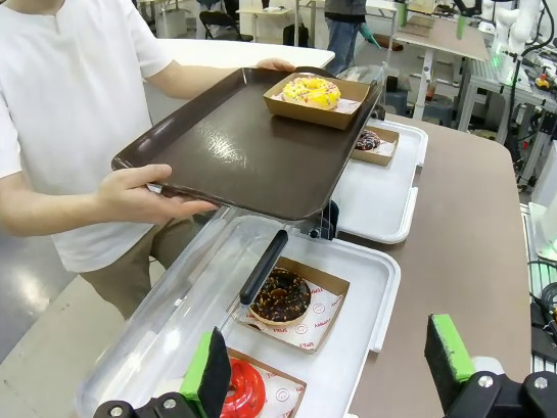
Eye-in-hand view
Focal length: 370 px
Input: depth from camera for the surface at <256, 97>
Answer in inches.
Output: 26.9 inches
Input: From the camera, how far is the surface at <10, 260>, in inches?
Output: 64.3 inches
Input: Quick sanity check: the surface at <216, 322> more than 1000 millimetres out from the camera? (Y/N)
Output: N
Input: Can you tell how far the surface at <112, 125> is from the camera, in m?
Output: 0.586 metres
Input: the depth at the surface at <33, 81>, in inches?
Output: 17.5 inches
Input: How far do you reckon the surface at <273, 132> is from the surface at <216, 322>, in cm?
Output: 30.2 centimetres
